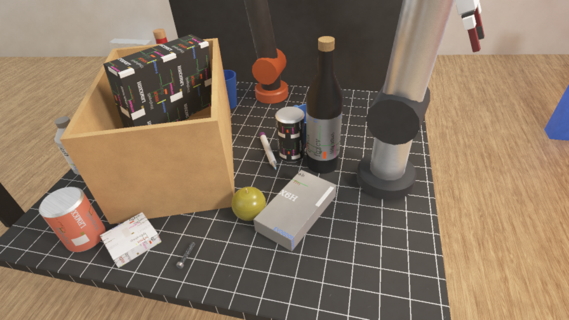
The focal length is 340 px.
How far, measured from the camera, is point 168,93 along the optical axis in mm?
745

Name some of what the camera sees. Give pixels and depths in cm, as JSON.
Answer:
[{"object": "can", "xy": [290, 134], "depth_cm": 77.1}, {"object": "box", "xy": [162, 82], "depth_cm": 72.0}]

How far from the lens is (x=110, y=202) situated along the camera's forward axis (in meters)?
0.674

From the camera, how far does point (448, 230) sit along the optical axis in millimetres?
1729

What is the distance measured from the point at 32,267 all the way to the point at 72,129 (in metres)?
0.281

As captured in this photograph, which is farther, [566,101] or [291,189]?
[566,101]

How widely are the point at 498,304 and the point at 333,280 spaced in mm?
1233

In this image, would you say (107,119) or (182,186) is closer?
(182,186)

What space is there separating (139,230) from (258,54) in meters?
0.571

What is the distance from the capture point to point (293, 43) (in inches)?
47.08

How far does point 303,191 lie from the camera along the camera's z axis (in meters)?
0.707

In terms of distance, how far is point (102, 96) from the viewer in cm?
73.2

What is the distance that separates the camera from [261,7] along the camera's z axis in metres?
0.886

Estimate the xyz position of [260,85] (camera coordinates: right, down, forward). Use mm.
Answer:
(-75, -230, 1059)

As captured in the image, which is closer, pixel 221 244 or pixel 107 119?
pixel 221 244

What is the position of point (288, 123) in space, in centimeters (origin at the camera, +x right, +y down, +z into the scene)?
(0.9, -8.0, 75.2)

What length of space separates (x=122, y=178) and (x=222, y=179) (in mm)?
183

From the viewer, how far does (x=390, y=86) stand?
23.52 inches
